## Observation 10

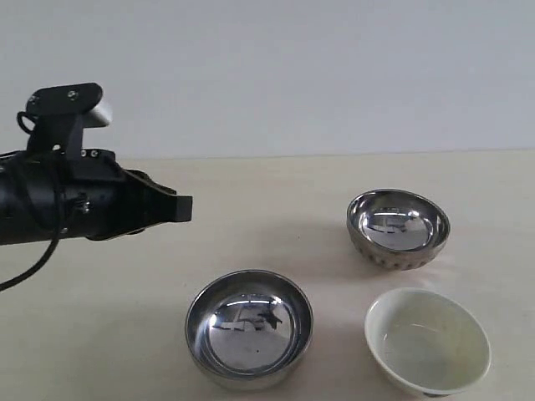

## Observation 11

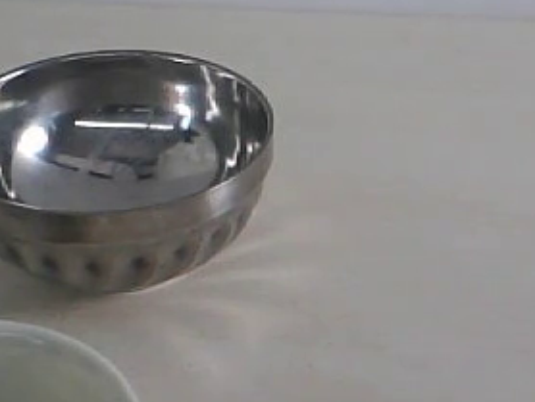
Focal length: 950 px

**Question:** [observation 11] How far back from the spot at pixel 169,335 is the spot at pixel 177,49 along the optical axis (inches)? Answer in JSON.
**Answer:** {"value_in": 9.1}

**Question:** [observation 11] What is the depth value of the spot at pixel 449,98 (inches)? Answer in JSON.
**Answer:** {"value_in": 22.2}

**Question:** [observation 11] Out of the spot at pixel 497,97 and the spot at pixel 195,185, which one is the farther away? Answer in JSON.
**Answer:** {"value": "spot at pixel 497,97"}

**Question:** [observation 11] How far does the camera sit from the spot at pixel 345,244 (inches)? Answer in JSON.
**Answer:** {"value_in": 17.4}

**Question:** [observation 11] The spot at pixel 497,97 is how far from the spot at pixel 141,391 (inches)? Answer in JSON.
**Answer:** {"value_in": 12.1}

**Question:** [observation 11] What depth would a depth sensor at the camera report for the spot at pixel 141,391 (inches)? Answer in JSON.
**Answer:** {"value_in": 14.3}

